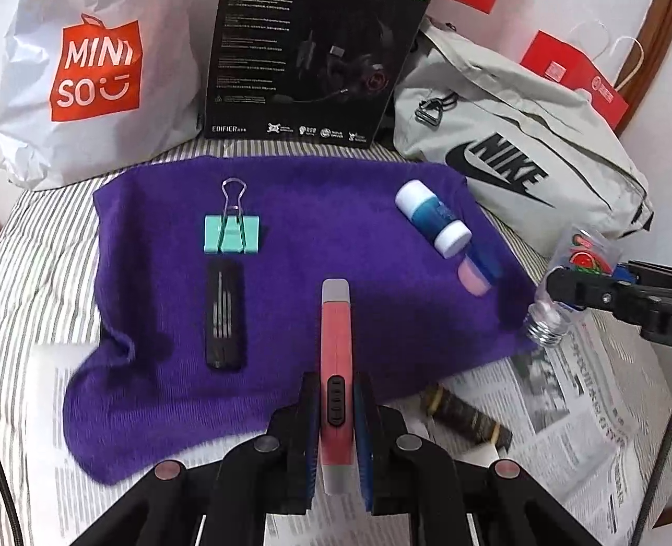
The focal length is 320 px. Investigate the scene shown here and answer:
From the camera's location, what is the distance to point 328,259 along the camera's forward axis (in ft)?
0.82

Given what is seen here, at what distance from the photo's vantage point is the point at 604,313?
34.2cm

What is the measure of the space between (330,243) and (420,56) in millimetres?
260

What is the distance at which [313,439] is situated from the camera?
0.08 meters

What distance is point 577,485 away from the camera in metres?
0.17

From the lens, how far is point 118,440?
109mm

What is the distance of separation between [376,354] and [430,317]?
60mm

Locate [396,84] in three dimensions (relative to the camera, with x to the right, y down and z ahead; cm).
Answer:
(7.6, -24.1, 35.3)

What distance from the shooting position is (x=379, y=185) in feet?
1.03

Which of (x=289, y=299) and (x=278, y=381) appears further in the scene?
(x=289, y=299)

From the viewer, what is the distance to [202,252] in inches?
8.84

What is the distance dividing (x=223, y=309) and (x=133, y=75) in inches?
8.02

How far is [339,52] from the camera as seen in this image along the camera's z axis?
282 millimetres

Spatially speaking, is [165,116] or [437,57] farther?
[437,57]

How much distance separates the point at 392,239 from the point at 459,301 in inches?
3.21

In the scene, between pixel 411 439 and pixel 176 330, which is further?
pixel 176 330

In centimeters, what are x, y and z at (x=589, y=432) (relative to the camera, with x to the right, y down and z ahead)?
(24.6, 14.6, 20.7)

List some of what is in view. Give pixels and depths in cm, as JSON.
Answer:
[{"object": "purple towel", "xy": [319, 209], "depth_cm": 28.6}, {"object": "pink utility knife", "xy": [336, 340], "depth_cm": 12.1}, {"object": "black flat case", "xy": [223, 313], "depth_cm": 18.7}, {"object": "white-capped blue bottle", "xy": [431, 220], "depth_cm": 28.1}, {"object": "green binder clip", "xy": [231, 233], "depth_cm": 22.8}]
